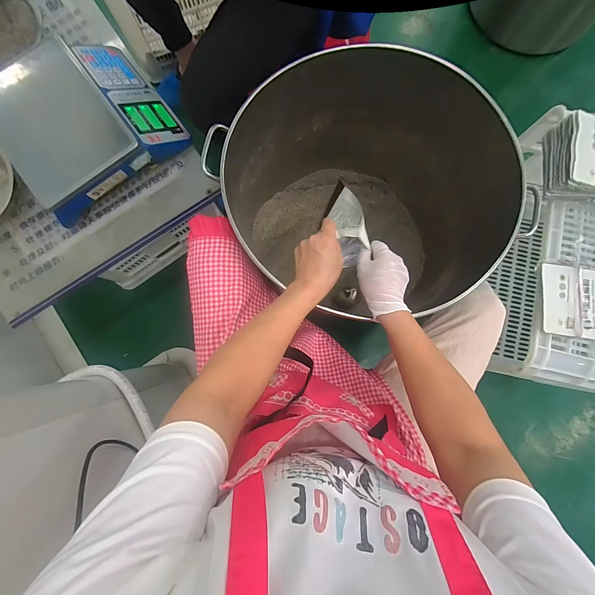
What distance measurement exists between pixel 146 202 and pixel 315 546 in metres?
0.715

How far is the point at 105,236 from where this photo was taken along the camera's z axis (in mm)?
675

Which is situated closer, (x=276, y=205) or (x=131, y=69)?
(x=131, y=69)

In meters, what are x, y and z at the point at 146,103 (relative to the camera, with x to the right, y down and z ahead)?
(-0.334, -0.431, 0.651)

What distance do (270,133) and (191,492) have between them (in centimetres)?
67.0

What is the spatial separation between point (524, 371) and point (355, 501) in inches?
21.12

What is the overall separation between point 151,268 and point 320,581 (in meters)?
0.998

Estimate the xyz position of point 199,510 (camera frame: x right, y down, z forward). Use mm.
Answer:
(-70, 151, 208)

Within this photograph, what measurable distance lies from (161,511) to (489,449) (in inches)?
12.66

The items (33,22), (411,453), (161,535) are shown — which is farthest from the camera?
(33,22)

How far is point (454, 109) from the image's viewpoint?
0.702 m

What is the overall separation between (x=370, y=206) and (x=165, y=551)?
97.0cm

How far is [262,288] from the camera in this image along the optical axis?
56.5 centimetres

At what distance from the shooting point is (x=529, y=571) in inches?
8.18

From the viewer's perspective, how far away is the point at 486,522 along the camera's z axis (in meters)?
0.249

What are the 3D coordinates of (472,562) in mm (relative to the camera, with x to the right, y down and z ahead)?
(113, 171, 189)

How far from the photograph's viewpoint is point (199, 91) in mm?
622

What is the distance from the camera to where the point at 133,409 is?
538 millimetres

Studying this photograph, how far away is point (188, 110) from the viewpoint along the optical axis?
0.628 m

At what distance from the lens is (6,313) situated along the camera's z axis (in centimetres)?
64.3

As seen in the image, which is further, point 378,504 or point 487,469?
point 487,469

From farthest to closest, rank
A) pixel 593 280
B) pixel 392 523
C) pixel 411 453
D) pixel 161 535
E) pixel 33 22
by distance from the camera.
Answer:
pixel 33 22
pixel 593 280
pixel 411 453
pixel 392 523
pixel 161 535

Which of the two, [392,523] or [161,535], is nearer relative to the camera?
[161,535]
